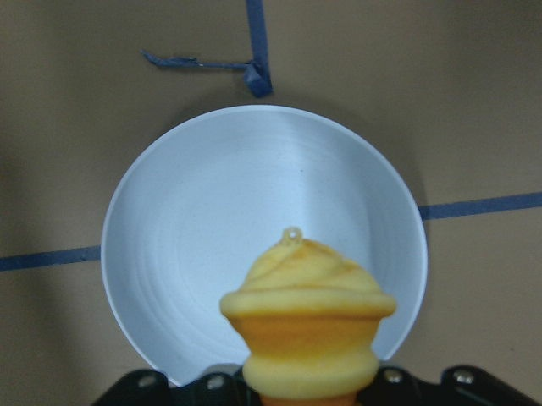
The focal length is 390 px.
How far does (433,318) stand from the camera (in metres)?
0.276

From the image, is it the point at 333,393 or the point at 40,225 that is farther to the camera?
the point at 40,225

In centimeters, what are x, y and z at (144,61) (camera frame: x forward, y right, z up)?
(24.1, -7.8, 8.7)

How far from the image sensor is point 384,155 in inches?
9.89

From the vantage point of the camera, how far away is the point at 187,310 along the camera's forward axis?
0.272 m

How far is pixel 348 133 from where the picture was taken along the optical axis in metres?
0.221

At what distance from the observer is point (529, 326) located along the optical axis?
0.275m

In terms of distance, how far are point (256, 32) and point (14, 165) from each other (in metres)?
0.178

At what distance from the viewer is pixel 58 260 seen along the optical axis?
0.271 m

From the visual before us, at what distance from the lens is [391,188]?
232 millimetres

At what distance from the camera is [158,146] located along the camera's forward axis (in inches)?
8.88

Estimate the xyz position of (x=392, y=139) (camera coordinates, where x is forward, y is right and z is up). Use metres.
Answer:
(0.249, 0.075, 0.040)

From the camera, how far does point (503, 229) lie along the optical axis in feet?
0.852

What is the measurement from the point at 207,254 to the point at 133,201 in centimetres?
6.0

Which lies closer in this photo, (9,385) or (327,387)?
(327,387)

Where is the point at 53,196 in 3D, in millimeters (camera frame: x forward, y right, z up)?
(261, -145, 4)

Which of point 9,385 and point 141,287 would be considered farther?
point 9,385

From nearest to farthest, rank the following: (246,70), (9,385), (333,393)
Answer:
(333,393) → (246,70) → (9,385)

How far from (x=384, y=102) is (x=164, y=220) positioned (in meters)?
0.158

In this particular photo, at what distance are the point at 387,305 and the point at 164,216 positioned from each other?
15.0 centimetres

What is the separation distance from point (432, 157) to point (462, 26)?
0.079 meters

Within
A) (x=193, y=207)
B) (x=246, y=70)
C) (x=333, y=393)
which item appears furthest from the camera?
(x=193, y=207)

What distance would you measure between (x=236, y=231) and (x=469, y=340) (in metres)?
0.182
